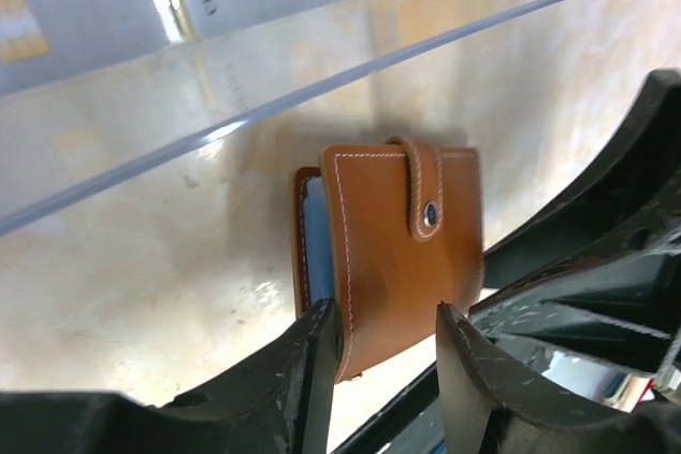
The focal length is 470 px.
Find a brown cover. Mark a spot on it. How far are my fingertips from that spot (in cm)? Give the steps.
Where the fingertips would meet: pixel (384, 315), depth ~ 14.9 cm
Brown cover: pixel (406, 263), depth ~ 17.1 cm
Forward = object depth - fingertip depth = 17.1 - 14.9 = 2.2 cm
Right of the fingertips ~ 0.8 cm
Down from the fingertips ~ -1.6 cm
Straight-line distance = sqrt(forward**2 + right**2 + down**2) = sqrt(2.2**2 + 0.8**2 + (-1.6)**2) = 2.8 cm
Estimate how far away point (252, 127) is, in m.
0.14
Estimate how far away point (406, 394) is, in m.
0.30
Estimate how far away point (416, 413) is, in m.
0.31
